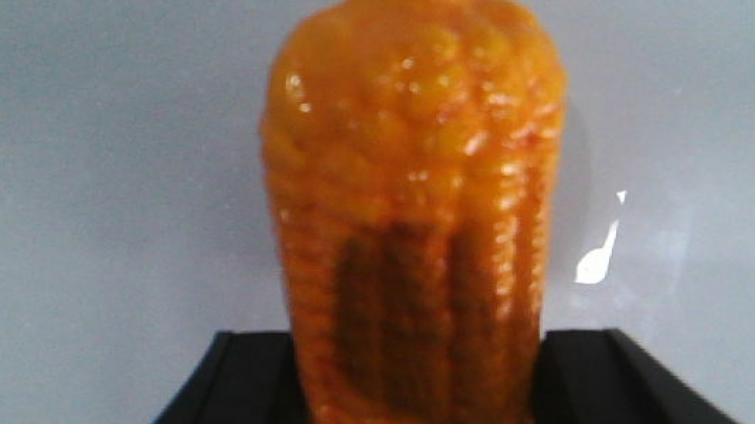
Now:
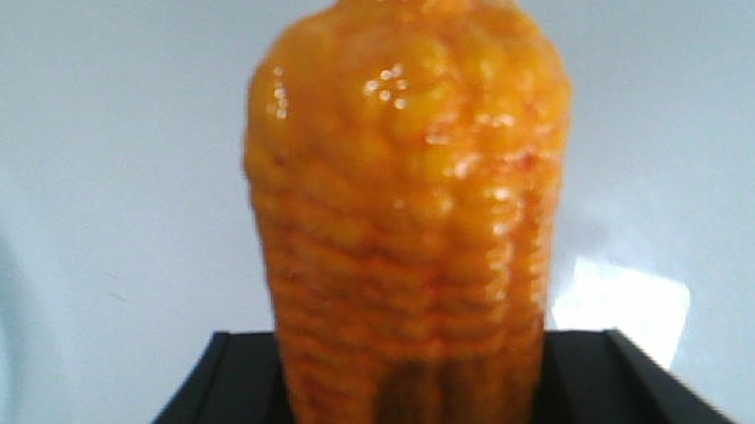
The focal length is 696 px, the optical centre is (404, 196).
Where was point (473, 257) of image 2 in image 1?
moved
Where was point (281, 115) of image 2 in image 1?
moved
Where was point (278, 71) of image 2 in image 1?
moved
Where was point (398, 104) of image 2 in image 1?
moved
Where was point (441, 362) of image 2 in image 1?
moved
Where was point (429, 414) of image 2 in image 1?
moved
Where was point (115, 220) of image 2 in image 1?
out of view
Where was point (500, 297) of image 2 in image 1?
moved
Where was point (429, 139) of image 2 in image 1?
moved
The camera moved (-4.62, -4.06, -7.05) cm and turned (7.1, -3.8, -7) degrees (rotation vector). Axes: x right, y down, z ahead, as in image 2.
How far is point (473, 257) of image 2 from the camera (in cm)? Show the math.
Match in image 1: it moved, so can't triangulate
Depth by eye ~ 8.6 cm
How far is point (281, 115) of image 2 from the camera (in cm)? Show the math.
Match in image 1: it moved, so can't triangulate
Depth by eye ~ 8.6 cm
